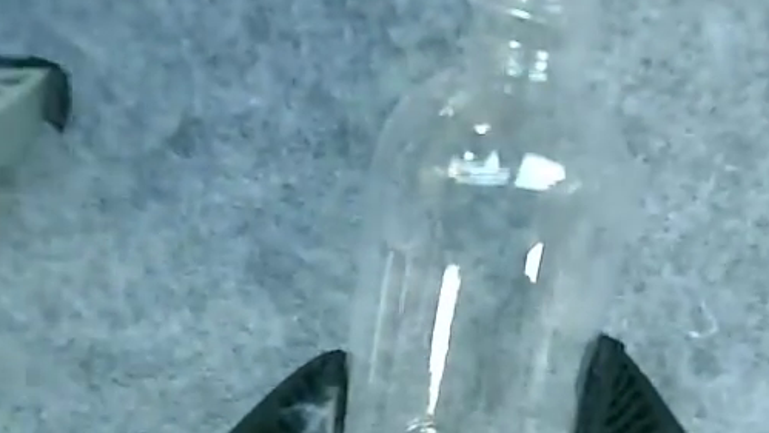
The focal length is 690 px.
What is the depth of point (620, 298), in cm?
13.5
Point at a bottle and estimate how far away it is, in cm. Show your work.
Pixel: (478, 312)
Edge pixels: (358, 279), (599, 309)
Size in the image = sqrt((599 - 358)**2 + (309 - 279)**2) = 243 px
Physical size ~ 4.6 cm
Depth = focal length * physical size / size in the image = 690 * 4.6 / 243 = 13.1 cm
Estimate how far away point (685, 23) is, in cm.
11.8
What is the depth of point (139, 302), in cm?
13.9
